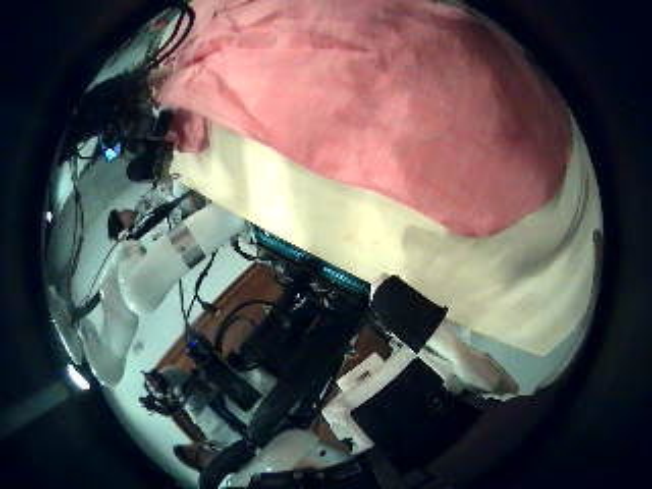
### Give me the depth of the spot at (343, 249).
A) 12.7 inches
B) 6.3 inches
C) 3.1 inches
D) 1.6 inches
B

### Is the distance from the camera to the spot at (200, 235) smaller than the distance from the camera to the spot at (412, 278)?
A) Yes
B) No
B

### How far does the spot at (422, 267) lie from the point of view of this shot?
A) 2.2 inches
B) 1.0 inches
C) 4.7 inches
C

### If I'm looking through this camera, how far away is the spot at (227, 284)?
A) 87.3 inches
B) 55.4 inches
B

